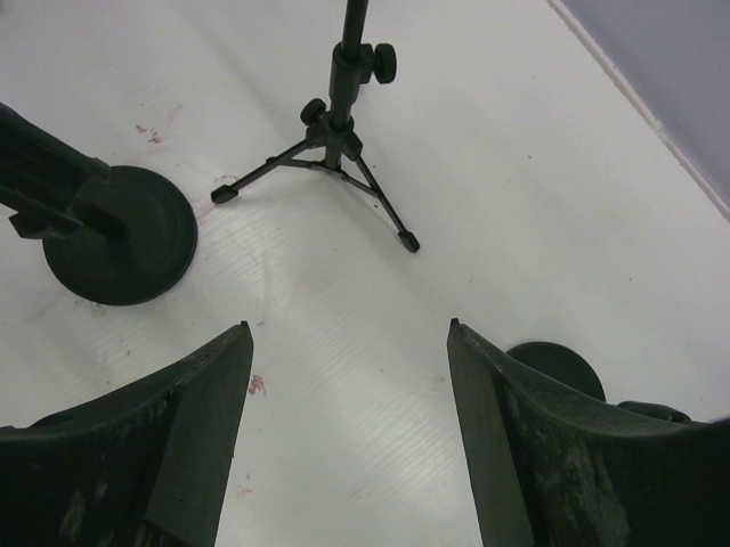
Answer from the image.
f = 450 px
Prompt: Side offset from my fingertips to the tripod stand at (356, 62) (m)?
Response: right: 0.001

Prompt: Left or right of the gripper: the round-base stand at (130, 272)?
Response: left

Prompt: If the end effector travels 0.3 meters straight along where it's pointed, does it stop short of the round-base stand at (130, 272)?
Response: no

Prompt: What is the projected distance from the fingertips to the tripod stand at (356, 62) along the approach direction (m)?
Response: 0.169

